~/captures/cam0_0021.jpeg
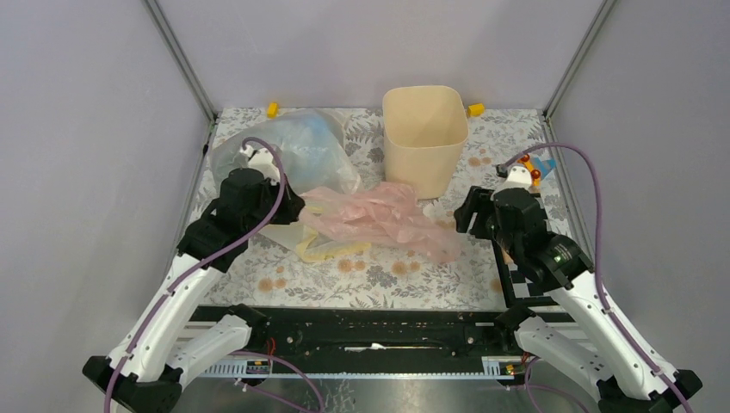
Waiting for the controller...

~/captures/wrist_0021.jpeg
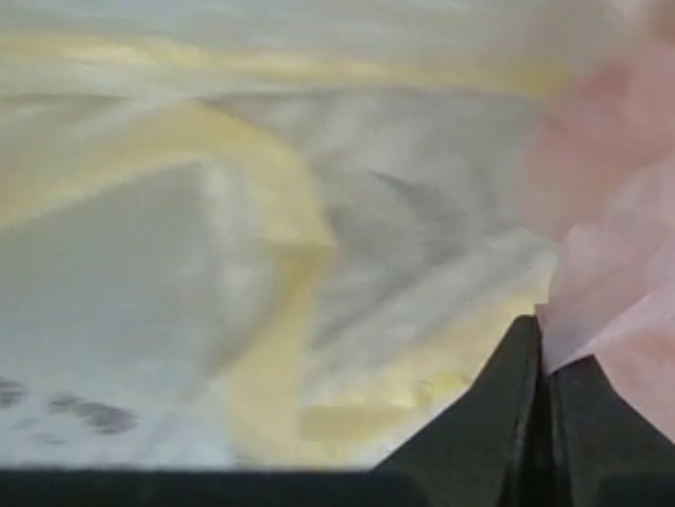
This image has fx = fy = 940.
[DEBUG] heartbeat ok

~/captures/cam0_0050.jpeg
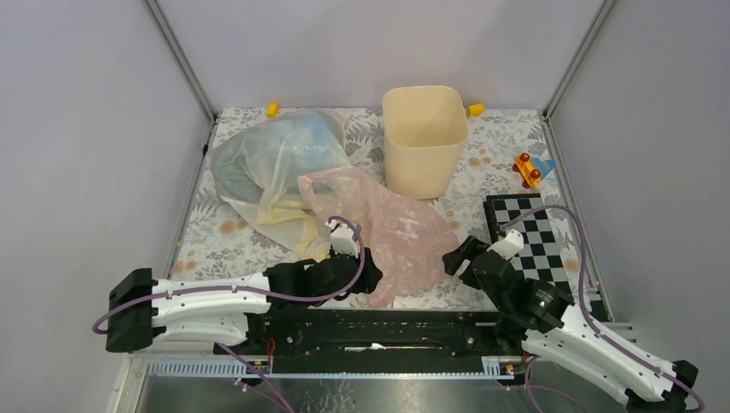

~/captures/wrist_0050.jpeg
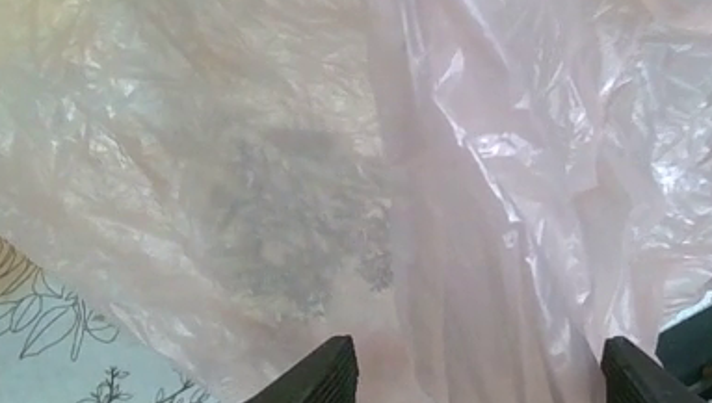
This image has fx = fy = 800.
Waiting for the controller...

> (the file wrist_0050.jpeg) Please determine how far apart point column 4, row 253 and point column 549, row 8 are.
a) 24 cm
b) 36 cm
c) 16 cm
c
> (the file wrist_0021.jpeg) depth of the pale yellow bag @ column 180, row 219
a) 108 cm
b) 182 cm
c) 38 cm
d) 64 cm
c
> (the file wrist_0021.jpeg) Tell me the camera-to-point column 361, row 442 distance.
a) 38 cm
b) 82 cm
a
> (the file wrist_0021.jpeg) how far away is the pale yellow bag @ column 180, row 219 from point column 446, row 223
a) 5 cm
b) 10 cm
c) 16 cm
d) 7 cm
b
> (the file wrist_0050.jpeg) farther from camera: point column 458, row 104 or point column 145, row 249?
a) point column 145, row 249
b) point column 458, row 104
a
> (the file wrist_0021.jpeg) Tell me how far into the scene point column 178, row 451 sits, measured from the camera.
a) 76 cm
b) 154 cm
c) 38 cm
c
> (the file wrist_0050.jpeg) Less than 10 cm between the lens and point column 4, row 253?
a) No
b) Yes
a
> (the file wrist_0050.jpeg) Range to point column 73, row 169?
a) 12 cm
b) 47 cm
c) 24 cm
c
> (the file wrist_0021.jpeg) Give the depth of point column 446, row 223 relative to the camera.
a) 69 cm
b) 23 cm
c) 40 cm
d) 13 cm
c
